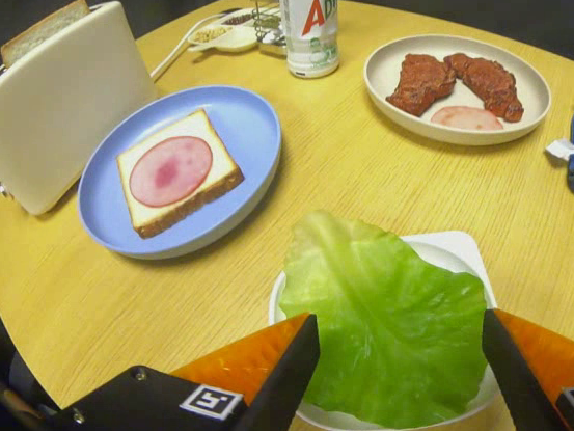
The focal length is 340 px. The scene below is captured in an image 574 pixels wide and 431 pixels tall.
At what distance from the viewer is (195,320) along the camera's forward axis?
0.240m

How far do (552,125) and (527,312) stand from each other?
0.803 feet

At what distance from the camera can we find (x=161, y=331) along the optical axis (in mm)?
241

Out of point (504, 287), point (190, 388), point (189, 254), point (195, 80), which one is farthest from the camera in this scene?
point (195, 80)

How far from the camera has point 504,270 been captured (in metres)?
0.200

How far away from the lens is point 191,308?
0.808 feet

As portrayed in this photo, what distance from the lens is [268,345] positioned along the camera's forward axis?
0.397 ft

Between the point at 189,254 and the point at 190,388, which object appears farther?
the point at 189,254

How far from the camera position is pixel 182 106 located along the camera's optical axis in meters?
0.376

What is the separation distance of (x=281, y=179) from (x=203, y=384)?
23.3cm

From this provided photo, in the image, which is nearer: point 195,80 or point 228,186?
point 228,186

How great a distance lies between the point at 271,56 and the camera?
1.475ft

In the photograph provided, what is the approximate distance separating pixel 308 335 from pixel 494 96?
31.8cm

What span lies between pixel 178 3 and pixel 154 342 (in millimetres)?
1091

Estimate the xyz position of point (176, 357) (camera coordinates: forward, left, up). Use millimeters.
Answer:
(225, 96, -124)

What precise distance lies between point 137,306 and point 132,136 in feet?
0.750

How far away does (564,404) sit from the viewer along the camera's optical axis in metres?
0.050

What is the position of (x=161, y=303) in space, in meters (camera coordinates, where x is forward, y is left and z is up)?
(0.255, 0.110, -0.084)

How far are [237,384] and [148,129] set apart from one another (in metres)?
0.369

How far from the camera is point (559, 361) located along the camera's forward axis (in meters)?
0.071

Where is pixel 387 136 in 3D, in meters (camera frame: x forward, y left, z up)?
(0.303, -0.095, 0.087)

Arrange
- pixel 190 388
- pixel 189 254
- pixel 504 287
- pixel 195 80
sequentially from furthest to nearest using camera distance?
pixel 195 80 → pixel 189 254 → pixel 504 287 → pixel 190 388
